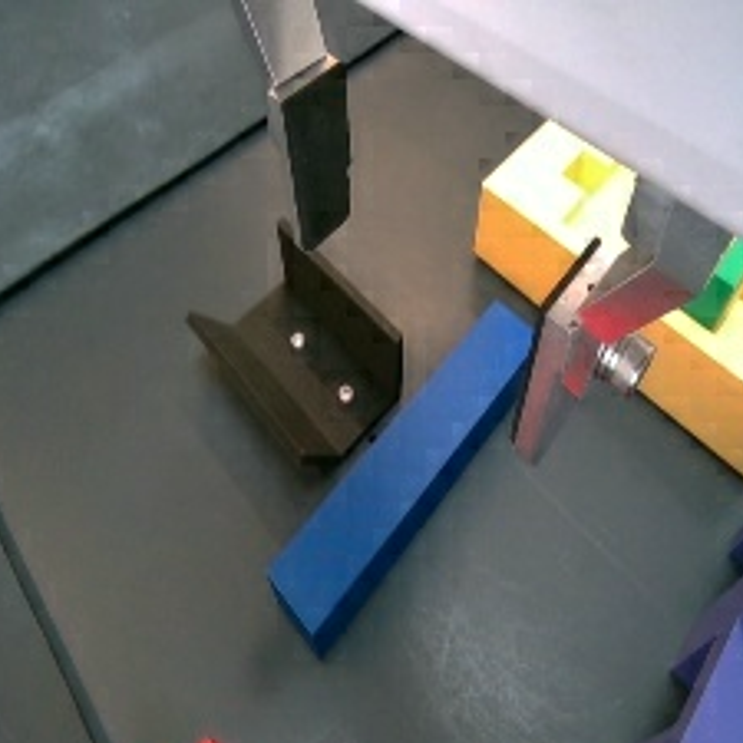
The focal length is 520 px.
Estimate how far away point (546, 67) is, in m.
0.067
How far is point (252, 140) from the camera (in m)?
0.486
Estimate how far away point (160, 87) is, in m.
0.445
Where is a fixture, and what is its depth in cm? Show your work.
Position in the image: (302, 368)
Edges: (255, 305), (374, 424)
Size in the image = sqrt((374 - 255)^2 + (424 - 305)^2) = 168 px
Physical size ≈ 11.9 cm
Depth = focal length * physical size / size in the image = 520 * 11.9 / 168 = 36.8 cm
